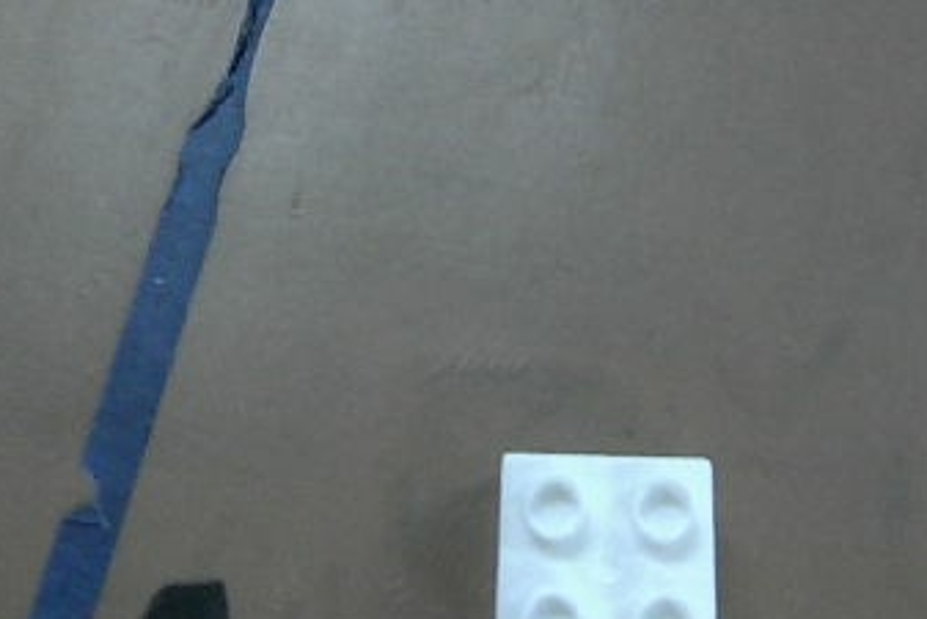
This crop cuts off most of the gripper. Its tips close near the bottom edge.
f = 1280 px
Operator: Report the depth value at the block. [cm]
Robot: Around 18.7 centimeters.
